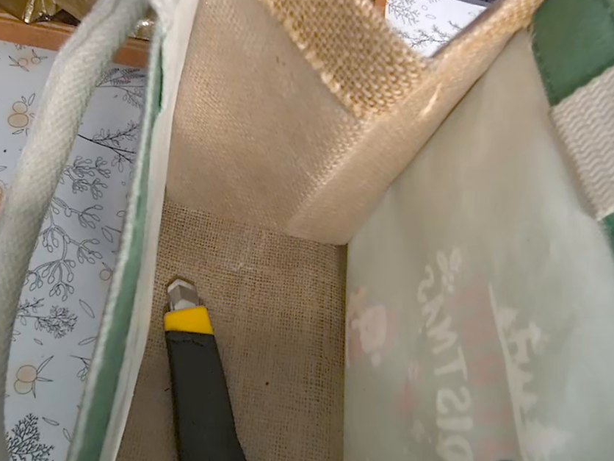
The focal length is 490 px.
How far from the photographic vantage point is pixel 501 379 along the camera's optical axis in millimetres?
194

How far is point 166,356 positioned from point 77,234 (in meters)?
0.095

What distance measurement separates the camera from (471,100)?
0.202m

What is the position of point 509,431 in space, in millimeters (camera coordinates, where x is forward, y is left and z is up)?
(188, -68, -65)

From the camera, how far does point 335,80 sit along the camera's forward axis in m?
0.154

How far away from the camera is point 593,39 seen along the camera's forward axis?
0.158 meters

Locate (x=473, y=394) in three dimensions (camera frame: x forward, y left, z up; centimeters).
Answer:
(20.8, -6.3, -5.9)

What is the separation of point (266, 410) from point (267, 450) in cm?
2.1

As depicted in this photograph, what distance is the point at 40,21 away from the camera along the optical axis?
31.4 cm

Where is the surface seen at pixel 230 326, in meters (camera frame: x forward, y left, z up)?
(0.327, 0.052, -0.058)

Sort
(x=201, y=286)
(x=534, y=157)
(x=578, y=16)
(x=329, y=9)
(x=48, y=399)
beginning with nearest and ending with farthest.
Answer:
(x=329, y=9), (x=578, y=16), (x=534, y=157), (x=48, y=399), (x=201, y=286)

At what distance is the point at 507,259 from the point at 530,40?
0.236ft

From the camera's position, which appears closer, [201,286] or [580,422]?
[580,422]

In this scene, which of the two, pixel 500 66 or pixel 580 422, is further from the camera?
pixel 500 66

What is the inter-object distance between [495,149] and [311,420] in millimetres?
201

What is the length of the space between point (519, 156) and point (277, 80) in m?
0.089

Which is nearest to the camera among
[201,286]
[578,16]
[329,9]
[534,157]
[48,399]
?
[329,9]

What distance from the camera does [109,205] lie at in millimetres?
322

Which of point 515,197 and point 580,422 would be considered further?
point 515,197

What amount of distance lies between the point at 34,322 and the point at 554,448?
0.265m

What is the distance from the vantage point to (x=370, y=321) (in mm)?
289

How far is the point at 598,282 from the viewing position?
6.39 inches

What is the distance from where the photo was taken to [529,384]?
181 millimetres
